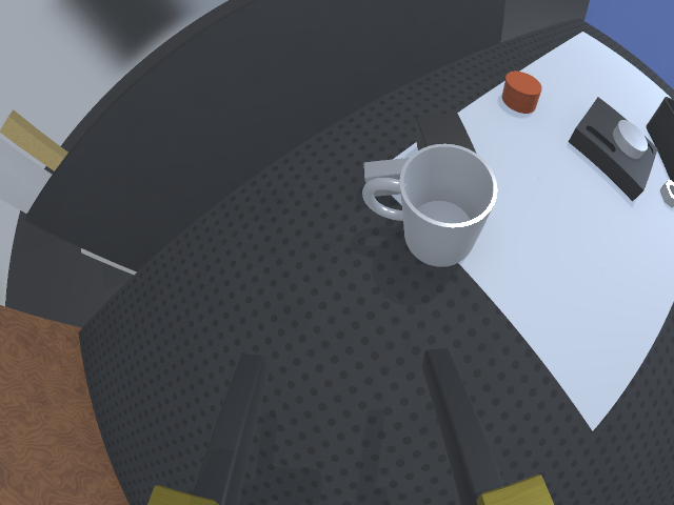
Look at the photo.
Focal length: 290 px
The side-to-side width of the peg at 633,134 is 2 inches.
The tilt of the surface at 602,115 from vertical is 90°.
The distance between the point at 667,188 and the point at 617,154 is 4 inches.
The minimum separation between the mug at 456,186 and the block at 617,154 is 8 inches.
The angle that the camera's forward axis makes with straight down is 25°.
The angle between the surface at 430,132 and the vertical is 90°.
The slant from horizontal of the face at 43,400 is 90°.
